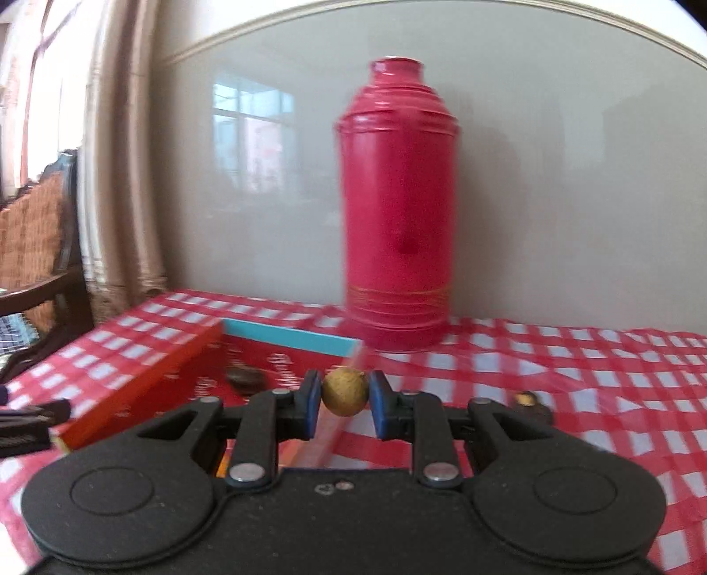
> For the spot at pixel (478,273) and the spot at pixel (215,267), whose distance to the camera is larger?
The spot at pixel (215,267).
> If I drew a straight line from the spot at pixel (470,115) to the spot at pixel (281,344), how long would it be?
About 40.5cm.
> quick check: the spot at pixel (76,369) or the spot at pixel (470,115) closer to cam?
The spot at pixel (76,369).
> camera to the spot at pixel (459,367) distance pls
About 35.0cm.
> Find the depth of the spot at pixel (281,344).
About 33.6cm.
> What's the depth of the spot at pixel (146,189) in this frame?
About 56.7cm.
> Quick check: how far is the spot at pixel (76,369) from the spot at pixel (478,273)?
About 59.8cm.
